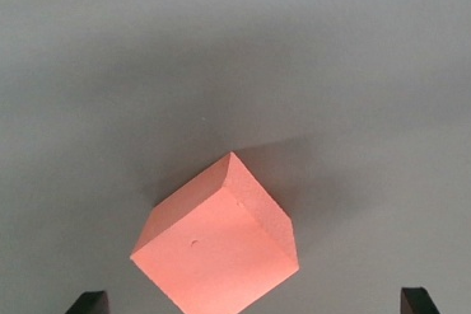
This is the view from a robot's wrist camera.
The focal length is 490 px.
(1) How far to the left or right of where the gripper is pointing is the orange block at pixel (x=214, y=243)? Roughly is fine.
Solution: 1 inch left
